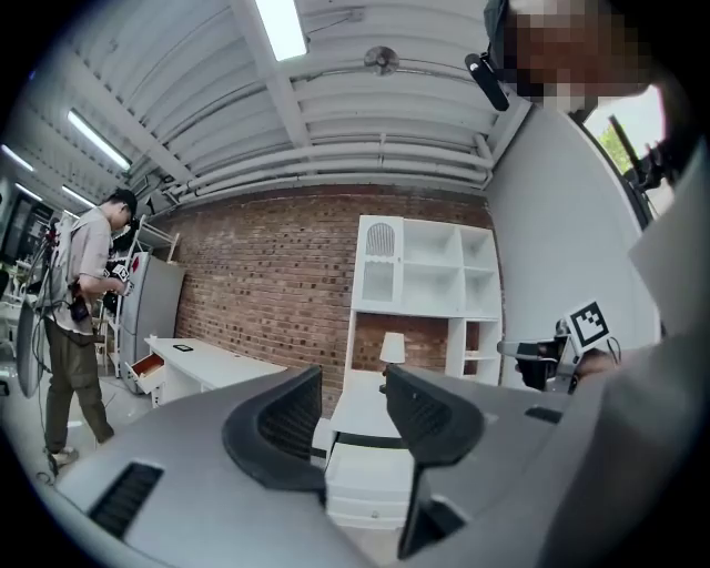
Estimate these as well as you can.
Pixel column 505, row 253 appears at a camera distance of 4.1 feet.
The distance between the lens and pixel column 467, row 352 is 3.4 feet.
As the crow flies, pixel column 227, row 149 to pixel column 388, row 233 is 7.2 feet.
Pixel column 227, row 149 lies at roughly 4.6 feet from the camera.
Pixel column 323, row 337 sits 4.2 feet from the camera.
